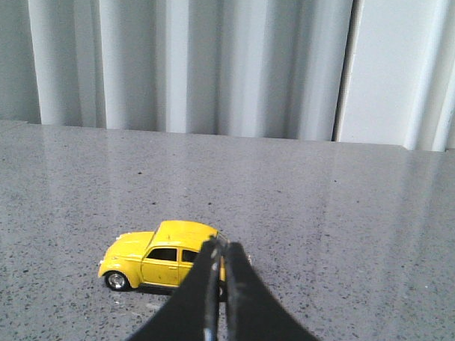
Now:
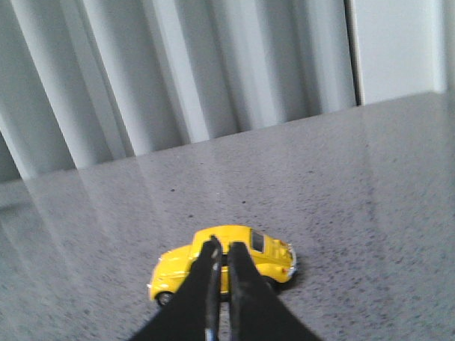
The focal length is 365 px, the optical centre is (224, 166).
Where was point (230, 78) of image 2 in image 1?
[222, 80]
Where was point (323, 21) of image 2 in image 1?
[324, 53]
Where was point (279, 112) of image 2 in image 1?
[259, 126]
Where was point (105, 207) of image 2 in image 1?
[64, 171]
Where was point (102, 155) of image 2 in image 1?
[72, 119]
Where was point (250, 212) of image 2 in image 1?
[214, 215]
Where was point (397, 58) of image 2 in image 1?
[380, 108]
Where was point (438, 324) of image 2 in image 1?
out of view
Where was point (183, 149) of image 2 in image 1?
[158, 135]
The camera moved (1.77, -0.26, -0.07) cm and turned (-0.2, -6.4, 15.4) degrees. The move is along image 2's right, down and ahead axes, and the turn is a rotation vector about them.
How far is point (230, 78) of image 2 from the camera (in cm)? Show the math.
In image 1: (222, 80)
Lens distortion: small
Corrected for the turn = (222, 80) rotated by (0.2, 6.4, -15.4) degrees = (239, 77)
Shift in x = 239 - 230 = 9 px, too small to triangulate
Depth by eye ≈ 66.9 cm
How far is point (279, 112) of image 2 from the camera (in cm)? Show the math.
In image 1: (259, 126)
Lens distortion: small
Corrected for the turn = (259, 126) rotated by (0.2, 6.4, -15.4) degrees = (288, 111)
Shift in x = 288 - 279 = 9 px, too small to triangulate
Depth by eye ≈ 64.7 cm
